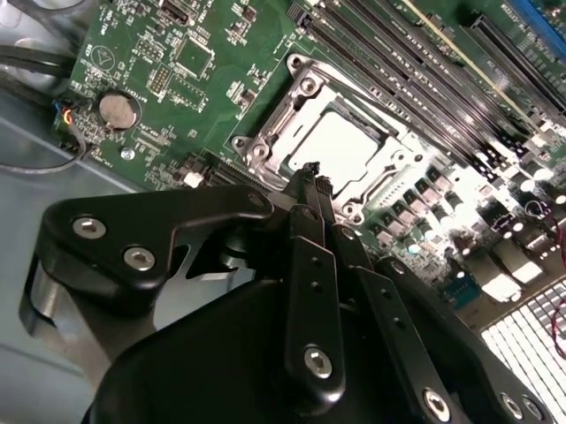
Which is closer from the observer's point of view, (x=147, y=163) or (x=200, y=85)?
(x=200, y=85)

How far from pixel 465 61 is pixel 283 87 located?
0.097 meters

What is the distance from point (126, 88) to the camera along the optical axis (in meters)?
0.194

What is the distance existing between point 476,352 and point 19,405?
5.39 inches

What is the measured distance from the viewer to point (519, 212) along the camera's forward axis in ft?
0.764

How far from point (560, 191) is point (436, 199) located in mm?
75

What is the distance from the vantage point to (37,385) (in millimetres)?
118

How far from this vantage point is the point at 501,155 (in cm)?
20.1

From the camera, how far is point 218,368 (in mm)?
62

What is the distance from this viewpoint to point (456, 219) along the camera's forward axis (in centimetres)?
23.9

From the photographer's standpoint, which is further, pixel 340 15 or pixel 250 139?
pixel 250 139

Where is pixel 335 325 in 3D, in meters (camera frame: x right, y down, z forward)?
(0.011, 0.024, 0.073)

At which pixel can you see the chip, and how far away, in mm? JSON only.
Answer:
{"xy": [340, 147], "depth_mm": 203}

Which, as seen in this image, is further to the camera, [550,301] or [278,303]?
[550,301]

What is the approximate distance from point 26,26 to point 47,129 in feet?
0.183

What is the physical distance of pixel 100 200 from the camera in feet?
0.264

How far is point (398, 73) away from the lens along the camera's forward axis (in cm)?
18.5

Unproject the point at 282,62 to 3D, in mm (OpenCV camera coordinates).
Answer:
(0, -79, 186)
